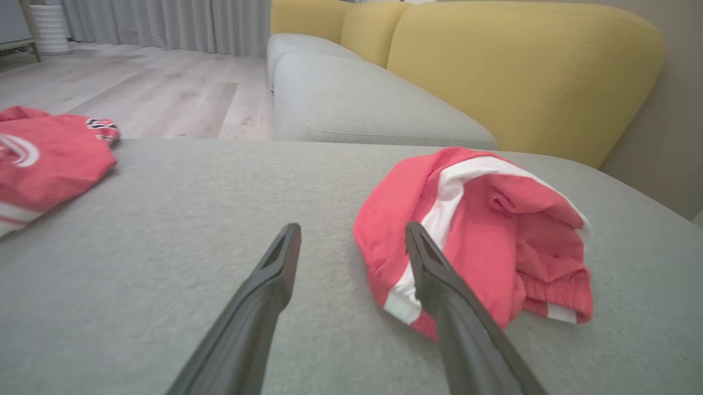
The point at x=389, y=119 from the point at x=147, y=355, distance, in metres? 0.609m
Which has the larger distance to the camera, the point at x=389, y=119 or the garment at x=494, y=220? the point at x=389, y=119
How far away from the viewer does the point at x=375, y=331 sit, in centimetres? 16.7cm
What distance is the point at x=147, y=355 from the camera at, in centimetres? 13.6cm
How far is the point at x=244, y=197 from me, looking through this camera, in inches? 9.8in
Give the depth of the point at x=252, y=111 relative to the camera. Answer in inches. 62.7in
